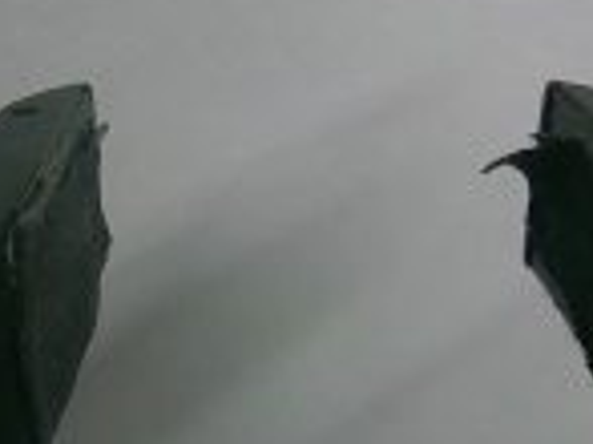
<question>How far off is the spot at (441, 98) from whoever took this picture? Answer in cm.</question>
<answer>Its depth is about 15.2 cm.</answer>
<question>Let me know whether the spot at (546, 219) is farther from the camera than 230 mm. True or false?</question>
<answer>False</answer>
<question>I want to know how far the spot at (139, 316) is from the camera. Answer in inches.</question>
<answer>Maybe 4.9 in.</answer>
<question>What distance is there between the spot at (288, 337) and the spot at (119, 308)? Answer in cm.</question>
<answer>Roughly 2.5 cm.</answer>
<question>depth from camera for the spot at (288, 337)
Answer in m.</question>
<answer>Its depth is about 0.131 m.</answer>
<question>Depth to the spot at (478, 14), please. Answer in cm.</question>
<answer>It's about 15.9 cm away.</answer>
